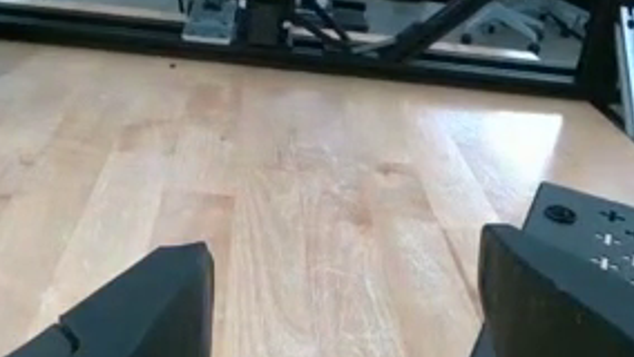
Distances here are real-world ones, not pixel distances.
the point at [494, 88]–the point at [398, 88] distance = 11.4 centimeters
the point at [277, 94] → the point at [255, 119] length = 6.6 centimeters
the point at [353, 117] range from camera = 66.0 centimeters
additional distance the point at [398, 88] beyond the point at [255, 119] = 12.5 centimeters
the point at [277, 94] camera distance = 68.1 centimeters
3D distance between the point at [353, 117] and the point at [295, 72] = 11.8 centimeters
